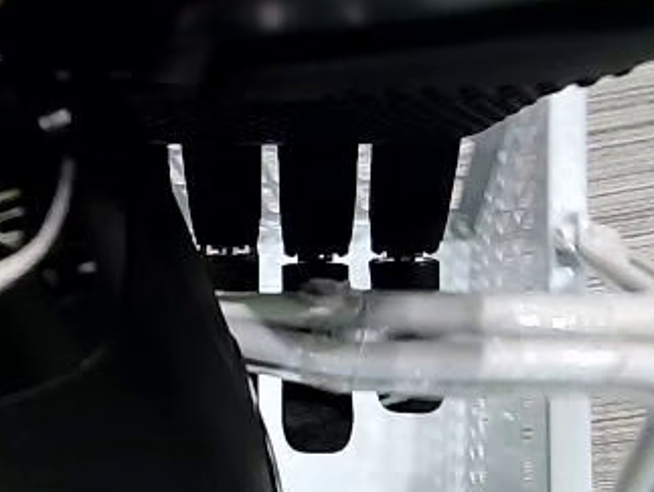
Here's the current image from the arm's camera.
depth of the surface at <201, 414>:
6.5 centimetres
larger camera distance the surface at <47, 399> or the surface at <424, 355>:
the surface at <424, 355>
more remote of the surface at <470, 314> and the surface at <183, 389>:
the surface at <470, 314>
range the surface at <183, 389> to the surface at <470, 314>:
4.1 centimetres
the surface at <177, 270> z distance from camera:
6.2 centimetres
